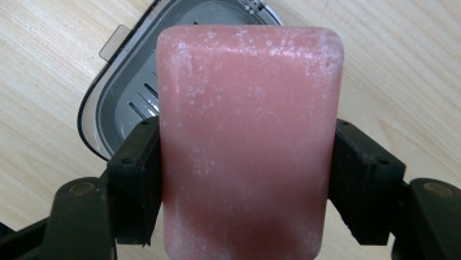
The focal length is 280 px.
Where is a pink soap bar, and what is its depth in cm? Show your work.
Pixel: (249, 77)
Opposite edges: (161, 146), (331, 146)
Apparent size = 331 - 161 = 170 px
True size ~ 5.0 cm
Depth = focal length * true size / apparent size = 280 * 5.0 / 170 = 8.2 cm
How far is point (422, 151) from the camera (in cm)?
21.6
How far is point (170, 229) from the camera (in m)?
0.09
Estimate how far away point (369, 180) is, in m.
0.07
